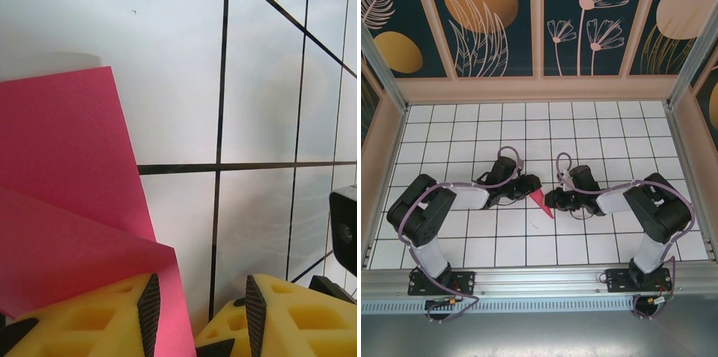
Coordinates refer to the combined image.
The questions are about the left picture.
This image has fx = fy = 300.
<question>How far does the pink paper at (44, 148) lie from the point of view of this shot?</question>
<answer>3.2in</answer>
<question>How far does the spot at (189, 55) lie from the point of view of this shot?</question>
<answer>5.1in</answer>
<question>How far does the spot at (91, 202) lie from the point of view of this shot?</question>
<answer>3.6in</answer>
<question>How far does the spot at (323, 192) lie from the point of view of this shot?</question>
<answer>10.9in</answer>
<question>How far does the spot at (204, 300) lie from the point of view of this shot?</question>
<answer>6.1in</answer>
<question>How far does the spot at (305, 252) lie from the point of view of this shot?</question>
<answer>10.2in</answer>
